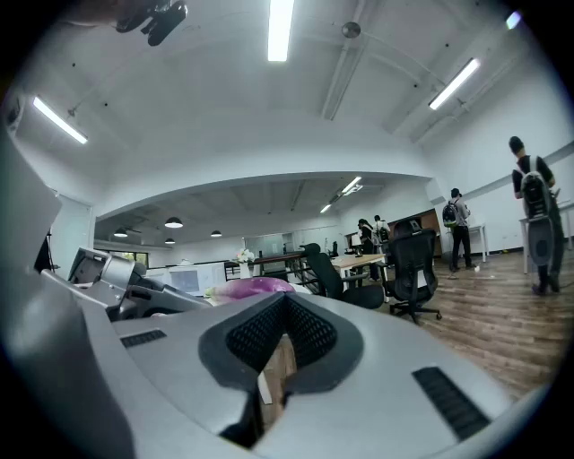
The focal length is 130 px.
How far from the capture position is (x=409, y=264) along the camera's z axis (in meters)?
0.969

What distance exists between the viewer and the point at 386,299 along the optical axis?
5.016ft

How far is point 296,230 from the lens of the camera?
5.120 meters

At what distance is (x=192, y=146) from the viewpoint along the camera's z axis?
1.845 m

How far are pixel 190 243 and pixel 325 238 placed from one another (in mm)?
5214

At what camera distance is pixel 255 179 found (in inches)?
76.49

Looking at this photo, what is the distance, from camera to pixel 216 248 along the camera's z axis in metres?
4.637

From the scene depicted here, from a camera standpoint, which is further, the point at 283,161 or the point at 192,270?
the point at 283,161

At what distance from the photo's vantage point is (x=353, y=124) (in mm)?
2224

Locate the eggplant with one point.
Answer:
[252,286]

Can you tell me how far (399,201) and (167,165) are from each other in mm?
5832

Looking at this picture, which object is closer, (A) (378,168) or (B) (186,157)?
(B) (186,157)

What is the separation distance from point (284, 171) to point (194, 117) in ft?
6.833

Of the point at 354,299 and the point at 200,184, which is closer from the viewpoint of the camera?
the point at 354,299

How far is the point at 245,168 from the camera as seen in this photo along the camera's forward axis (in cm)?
188.0

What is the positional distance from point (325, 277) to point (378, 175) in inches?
86.66

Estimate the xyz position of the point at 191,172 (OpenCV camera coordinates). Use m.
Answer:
(-1.516, -0.851, 1.798)

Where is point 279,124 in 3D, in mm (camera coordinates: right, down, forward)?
(-142, -1798, 2050)
